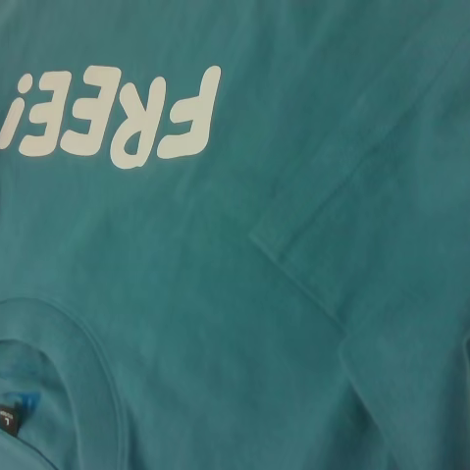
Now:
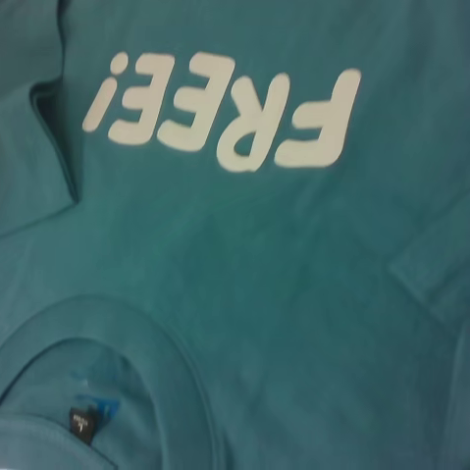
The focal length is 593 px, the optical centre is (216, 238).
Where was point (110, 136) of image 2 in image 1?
[21, 151]
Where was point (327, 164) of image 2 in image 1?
[197, 152]
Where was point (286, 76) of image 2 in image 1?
[162, 78]
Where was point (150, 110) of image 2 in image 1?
[53, 123]
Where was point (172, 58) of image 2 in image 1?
[69, 74]
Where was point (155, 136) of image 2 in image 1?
[58, 146]
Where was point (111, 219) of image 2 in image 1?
[25, 226]
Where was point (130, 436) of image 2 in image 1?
[51, 422]
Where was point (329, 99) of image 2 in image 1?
[197, 94]
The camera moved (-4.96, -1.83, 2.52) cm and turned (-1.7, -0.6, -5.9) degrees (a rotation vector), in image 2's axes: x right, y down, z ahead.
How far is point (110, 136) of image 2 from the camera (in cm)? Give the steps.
In image 1: (21, 151)
Lens distortion: small
With the camera's turn undone = (21, 151) rotated by (1.7, 0.6, 5.9) degrees = (38, 114)
Disparity in x = 38 − 110 = -72 px
Pixels from centre = 38 − 216 = -178 px
Depth = (focal length × move right − pixels from centre × move ahead) ÷ disparity = (593 × (-4.96) − (-178) × 2.52) ÷ (-72) = (-2941.28 − (-448.56)) ÷ (-72) = -2492.72 ÷ (-72) = 34.6 cm
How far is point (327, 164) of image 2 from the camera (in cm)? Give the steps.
In image 1: (197, 152)
Lens distortion: small
With the camera's turn undone = (197, 152) rotated by (1.7, 0.6, 5.9) degrees = (213, 133)
Disparity in x = 213 − 327 = -114 px
Pixels from centre = 213 − 216 = -3 px
Depth = (focal length × move right − pixels from centre × move ahead) ÷ disparity = (593 × (-4.96) − (-3) × 2.52) ÷ (-114) = (-2941.28 − (-7.56)) ÷ (-114) = -2933.72 ÷ (-114) = 25.7 cm
